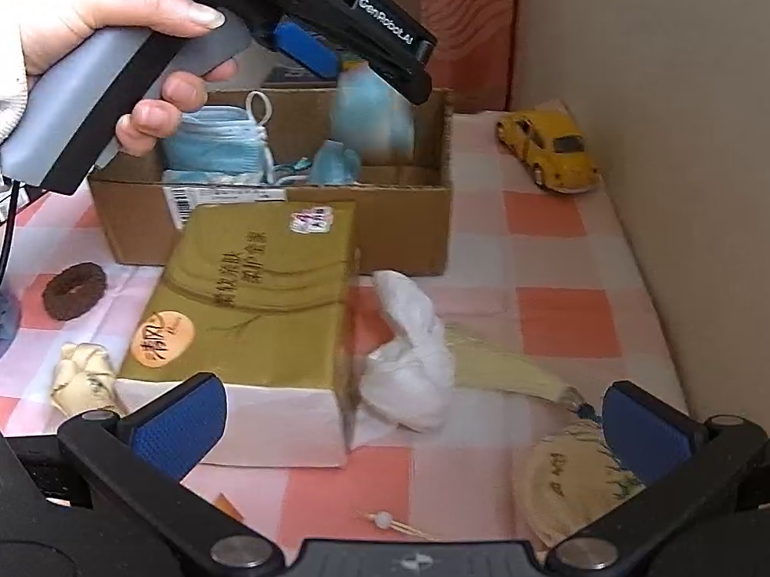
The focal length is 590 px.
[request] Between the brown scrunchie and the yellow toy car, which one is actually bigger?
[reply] yellow toy car
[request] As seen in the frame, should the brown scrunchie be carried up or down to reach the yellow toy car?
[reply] up
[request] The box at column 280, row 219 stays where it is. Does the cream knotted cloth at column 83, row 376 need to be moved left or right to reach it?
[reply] right
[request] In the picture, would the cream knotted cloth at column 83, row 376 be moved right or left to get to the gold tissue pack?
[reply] right
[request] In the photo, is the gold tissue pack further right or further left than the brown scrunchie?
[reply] right
